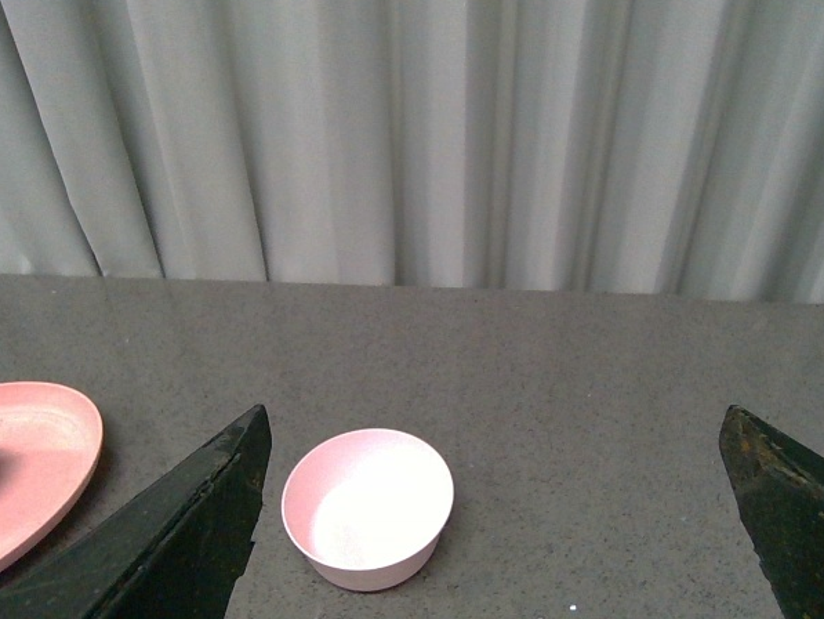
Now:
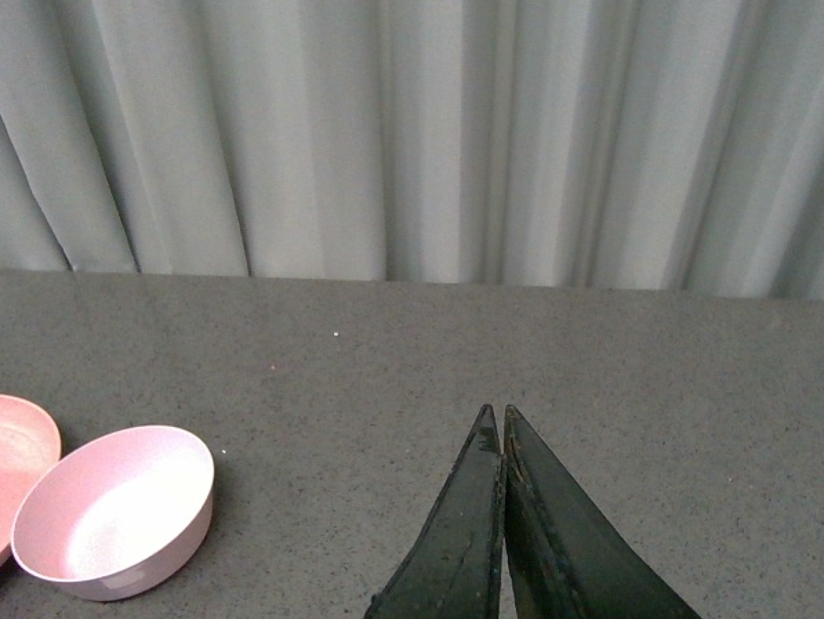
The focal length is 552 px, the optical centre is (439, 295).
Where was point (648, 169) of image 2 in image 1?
[639, 179]
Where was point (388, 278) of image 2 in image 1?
[397, 283]
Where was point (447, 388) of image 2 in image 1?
[452, 381]
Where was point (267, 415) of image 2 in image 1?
[286, 404]
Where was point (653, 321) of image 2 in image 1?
[646, 321]
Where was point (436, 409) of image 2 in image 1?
[442, 399]
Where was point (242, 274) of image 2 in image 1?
[260, 279]
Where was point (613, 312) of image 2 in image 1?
[608, 314]
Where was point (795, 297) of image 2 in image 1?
[782, 301]
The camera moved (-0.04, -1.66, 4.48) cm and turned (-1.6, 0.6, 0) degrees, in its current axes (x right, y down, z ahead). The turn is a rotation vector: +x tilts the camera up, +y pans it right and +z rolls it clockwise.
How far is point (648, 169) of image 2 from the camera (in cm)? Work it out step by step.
Match in image 1: (639, 179)
Lens distortion: small
With the camera's turn undone = (639, 179) rotated by (1.6, -0.6, 0) degrees = (634, 163)
Parallax in x = 634 - 648 = -14 px
Pixels from centre = 634 - 439 = 195 px
Depth = (focal length × move right - pixels from centre × move ahead) / parallax = (552 × (-0.04) - 195 × 4.48) / (-14) = (-22.08 - 873.6) / (-14) = -895.68 / (-14) = 64.0 cm
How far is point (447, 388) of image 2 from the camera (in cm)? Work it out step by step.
Match in image 1: (452, 381)
Lens distortion: small
With the camera's turn undone = (452, 381) rotated by (1.6, -0.6, 0) degrees = (446, 365)
Parallax in y = 365 - 388 = -23 px
Pixels from centre = 365 - 295 = 70 px
Depth = (focal length × move down - pixels from centre × move ahead) / parallax = (552 × (-1.66) - 70 × 4.48) / (-23) = (-916.32 - 313.6) / (-23) = -1229.92 / (-23) = 53.5 cm
